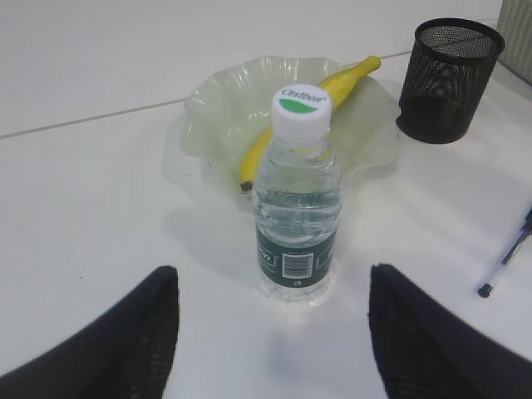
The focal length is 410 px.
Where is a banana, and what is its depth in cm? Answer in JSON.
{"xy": [341, 83], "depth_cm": 43.0}
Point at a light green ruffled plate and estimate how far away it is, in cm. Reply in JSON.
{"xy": [228, 110], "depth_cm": 45.4}
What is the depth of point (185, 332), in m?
0.313
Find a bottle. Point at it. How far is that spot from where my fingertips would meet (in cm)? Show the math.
Where the fingertips would meet: pixel (274, 293), depth ≈ 12.0 cm
Bottle: pixel (296, 187), depth ≈ 24.0 cm
Ahead = object depth - fingertip depth = 24.0 - 12.0 = 12.0 cm
Right of the fingertips ≈ 1.5 cm
Down from the fingertips ≈ -3.1 cm
Total distance = sqrt(ahead^2 + right^2 + down^2) = sqrt(12.0^2 + 1.5^2 + (-3.1)^2) = 12.5 cm
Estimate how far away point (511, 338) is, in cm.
30.4
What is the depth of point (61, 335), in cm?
31.4
